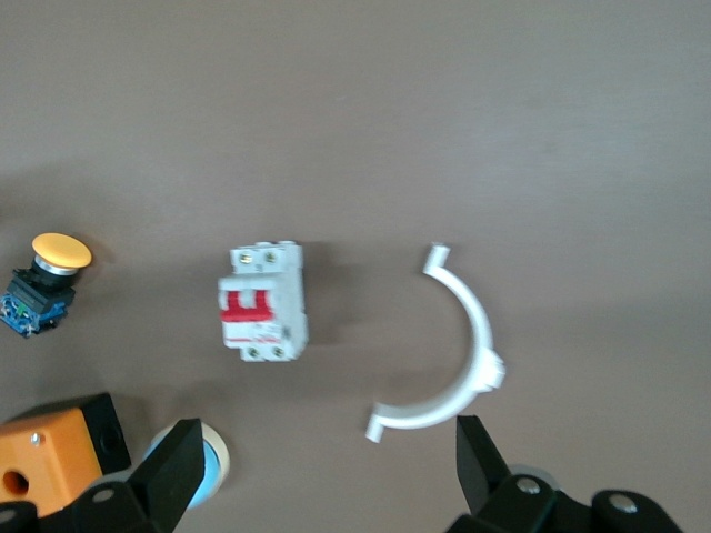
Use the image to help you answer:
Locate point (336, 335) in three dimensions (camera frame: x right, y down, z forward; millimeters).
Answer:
(-17, 51, 324)

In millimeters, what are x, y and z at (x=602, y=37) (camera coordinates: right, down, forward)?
(158, -150, 276)

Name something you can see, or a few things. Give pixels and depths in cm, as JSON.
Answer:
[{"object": "orange-capped button", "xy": [44, 278], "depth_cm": 31.7}, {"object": "small white curved clip", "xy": [484, 369], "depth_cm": 29.9}, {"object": "circuit breaker", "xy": [264, 302], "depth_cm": 26.1}]

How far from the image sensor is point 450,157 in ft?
0.97

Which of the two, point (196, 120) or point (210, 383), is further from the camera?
point (210, 383)

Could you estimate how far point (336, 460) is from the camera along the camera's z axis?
13.28 inches

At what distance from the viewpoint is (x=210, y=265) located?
32.9 cm

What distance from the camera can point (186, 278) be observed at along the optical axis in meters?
0.33

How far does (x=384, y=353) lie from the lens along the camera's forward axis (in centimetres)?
32.1

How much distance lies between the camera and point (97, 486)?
105 mm

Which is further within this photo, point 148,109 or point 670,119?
point 148,109

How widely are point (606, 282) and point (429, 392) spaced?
0.481ft

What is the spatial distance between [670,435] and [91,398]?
0.44 meters

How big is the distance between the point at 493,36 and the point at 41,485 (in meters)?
0.44

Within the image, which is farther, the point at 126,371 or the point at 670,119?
the point at 126,371

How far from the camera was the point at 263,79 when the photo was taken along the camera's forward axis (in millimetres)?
305

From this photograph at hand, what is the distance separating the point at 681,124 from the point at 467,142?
137mm

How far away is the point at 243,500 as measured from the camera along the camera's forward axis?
35.2 cm
